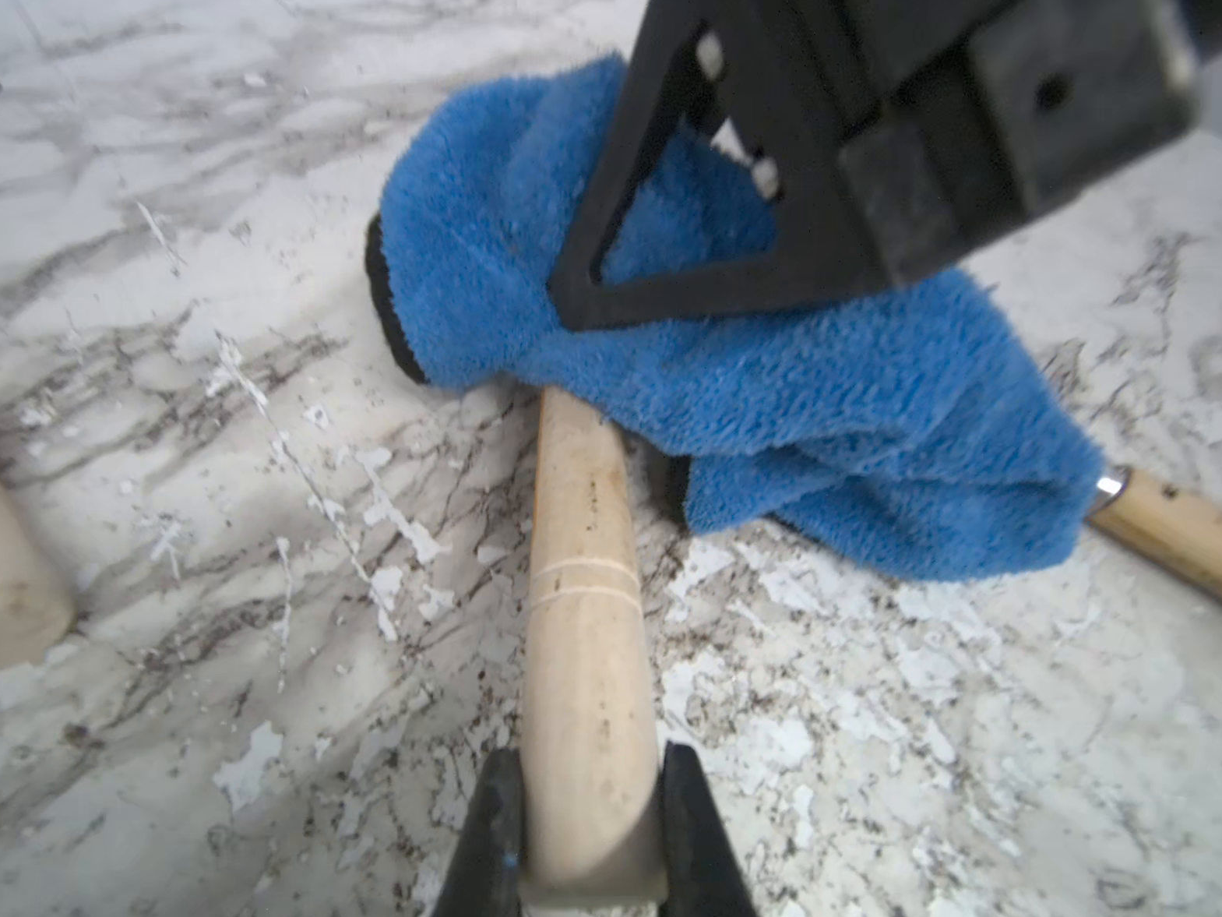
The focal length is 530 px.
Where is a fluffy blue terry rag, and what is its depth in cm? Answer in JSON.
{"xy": [868, 417], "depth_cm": 10.1}
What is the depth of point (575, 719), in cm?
8.5
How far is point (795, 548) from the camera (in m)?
0.164
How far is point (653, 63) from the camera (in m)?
0.093
